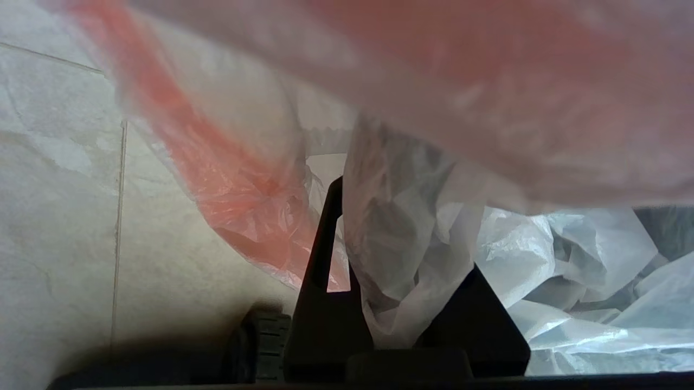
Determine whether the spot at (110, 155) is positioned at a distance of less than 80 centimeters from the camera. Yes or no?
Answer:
Yes
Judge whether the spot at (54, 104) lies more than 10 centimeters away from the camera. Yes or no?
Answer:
Yes
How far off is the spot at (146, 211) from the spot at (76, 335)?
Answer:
24.1 centimeters
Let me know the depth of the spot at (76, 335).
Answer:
46.8 centimeters
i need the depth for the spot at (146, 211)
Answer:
37.6 centimeters
